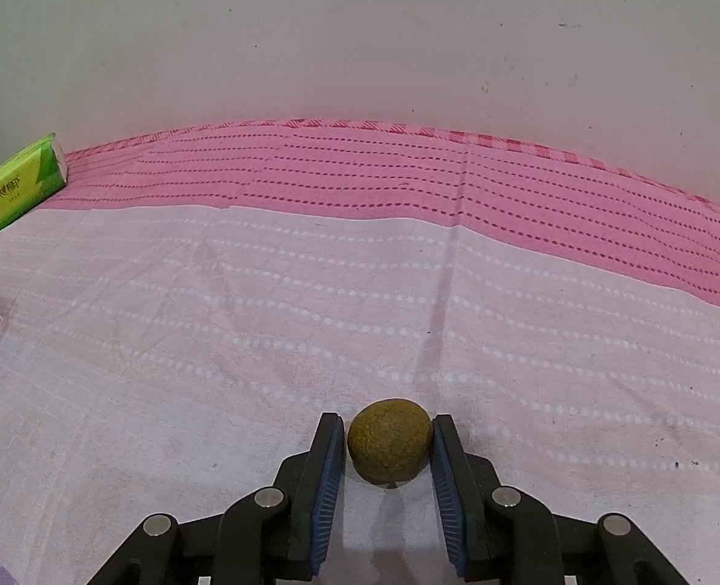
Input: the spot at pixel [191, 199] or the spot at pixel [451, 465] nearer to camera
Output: The closer one is the spot at pixel [451, 465].
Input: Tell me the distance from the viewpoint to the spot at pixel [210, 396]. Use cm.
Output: Approximately 13.4 centimeters.
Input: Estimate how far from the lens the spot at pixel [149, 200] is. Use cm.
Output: It's about 25.4 centimeters away.
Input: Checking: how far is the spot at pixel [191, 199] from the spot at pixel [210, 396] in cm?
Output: Approximately 16.7 centimeters.
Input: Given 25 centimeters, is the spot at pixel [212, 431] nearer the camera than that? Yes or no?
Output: Yes.
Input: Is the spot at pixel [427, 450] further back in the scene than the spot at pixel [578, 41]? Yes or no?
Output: No.
